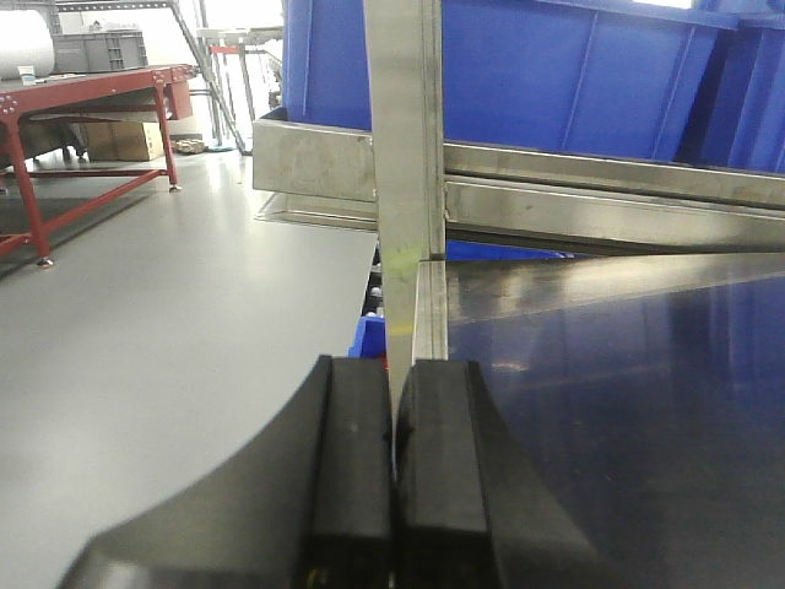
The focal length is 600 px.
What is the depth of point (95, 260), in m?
2.225
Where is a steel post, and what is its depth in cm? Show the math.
Location: (405, 136)
Edges: (377, 205), (443, 201)
Size in the image = sqrt((443 - 377)^2 + (205 - 201)^2) = 66 px
Actual size: about 6.2 cm
Depth = focal length * actual size / size in the image = 600 * 6.2 / 66 = 56.4 cm
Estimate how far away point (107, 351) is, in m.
1.662
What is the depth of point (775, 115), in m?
0.640
